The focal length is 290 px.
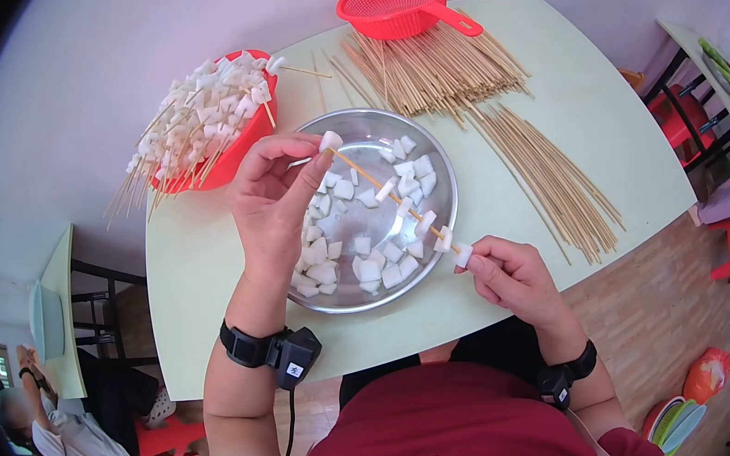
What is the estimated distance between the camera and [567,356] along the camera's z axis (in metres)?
0.227

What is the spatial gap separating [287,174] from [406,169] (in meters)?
0.151

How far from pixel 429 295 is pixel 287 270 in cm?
15.6

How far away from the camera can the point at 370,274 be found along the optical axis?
30.7cm

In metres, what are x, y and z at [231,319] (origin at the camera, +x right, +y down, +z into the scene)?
(-0.126, 0.083, 0.235)

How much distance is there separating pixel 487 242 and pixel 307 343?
0.619 ft

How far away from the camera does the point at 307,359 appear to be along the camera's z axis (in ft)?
0.781

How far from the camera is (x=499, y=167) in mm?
328

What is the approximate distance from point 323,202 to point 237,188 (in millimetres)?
158

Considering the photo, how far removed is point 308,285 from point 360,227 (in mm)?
92

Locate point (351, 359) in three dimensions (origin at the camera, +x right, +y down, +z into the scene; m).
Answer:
(-0.017, 0.148, 0.296)

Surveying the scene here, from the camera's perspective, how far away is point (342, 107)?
0.401m

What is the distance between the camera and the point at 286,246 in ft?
0.700

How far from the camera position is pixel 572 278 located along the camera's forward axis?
27.0cm

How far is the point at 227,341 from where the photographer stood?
23.3cm

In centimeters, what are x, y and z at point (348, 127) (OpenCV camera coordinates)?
(-2.3, -13.2, 35.7)

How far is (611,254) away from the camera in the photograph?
0.262 metres

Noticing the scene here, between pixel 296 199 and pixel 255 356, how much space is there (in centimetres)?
15.3
